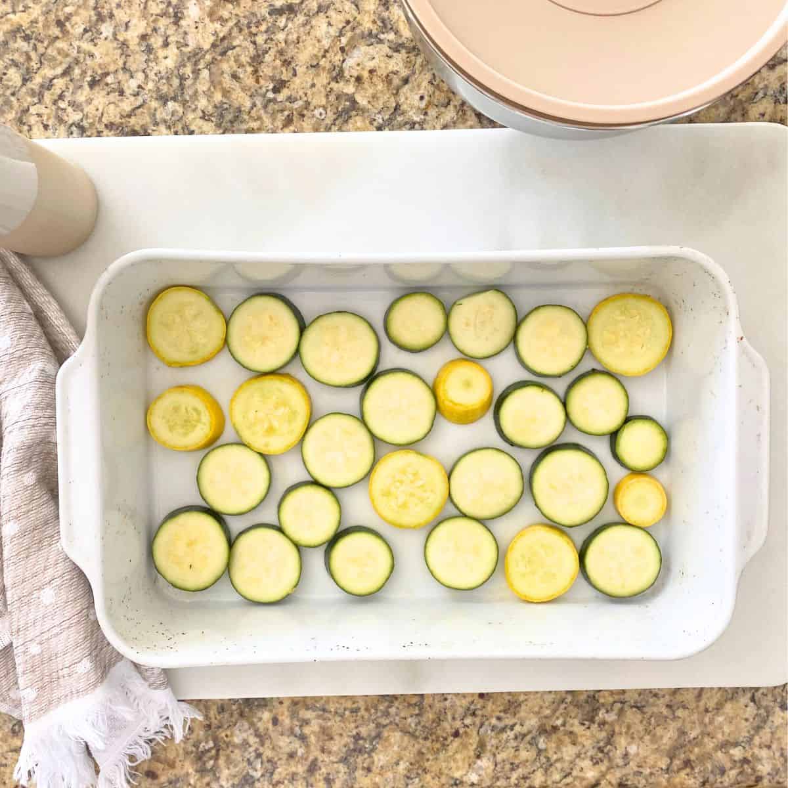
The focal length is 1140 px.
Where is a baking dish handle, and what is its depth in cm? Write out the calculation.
Pixel: (79, 463)
Edge pixels: (79, 347), (90, 582)
Span in the image = √((90 − 79)² + (582 − 347)²) = 235 px
Physical span ≈ 12.1 cm
Distance = focal length × physical span / span in the image = 1140 × 12.1 / 235 = 58.7 cm
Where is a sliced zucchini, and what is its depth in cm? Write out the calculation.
Pixel: (192, 547)
Edge pixels: (182, 590), (201, 505)
Span in the image = √((201 − 182)² + (590 − 505)²) = 87 px
Physical span ≈ 4.8 cm
Distance = focal length × physical span / span in the image = 1140 × 4.8 / 87 = 62.9 cm
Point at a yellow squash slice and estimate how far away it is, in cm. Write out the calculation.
Pixel: (630, 333)
Edge pixels: (588, 331), (672, 335)
Span in the image = √((672 − 588)² + (335 − 331)²) = 84 px
Physical span ≈ 4.7 cm
Distance = focal length × physical span / span in the image = 1140 × 4.7 / 84 = 63.8 cm
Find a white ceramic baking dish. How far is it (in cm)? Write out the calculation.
Pixel: (410, 600)
Edge pixels: (63, 473), (764, 457)
Span in the image = √((764 − 63)² + (473 − 457)²) = 701 px
Physical span ≈ 38.0 cm
Distance = focal length × physical span / span in the image = 1140 × 38.0 / 701 = 61.8 cm
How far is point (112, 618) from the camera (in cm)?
59.8
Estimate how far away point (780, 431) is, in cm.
64.4
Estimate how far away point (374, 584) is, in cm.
63.8
